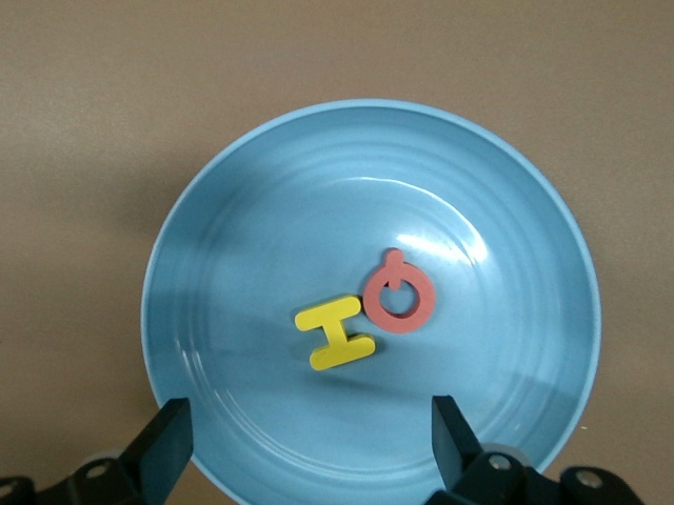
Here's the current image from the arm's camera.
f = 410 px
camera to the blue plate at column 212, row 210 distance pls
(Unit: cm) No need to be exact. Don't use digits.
Eighteen centimetres
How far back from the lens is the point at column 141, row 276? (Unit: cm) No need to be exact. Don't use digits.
Twenty centimetres
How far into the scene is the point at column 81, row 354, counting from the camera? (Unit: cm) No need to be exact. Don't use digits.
Twenty-one centimetres
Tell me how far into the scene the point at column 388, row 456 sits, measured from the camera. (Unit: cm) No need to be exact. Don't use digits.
Twenty centimetres
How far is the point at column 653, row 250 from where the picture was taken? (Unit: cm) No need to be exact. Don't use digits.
Nineteen centimetres
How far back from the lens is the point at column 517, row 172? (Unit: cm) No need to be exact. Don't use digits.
Seventeen centimetres
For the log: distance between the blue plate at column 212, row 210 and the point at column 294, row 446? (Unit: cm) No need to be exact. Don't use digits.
Twelve centimetres
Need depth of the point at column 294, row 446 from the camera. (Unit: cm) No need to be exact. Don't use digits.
Twenty centimetres
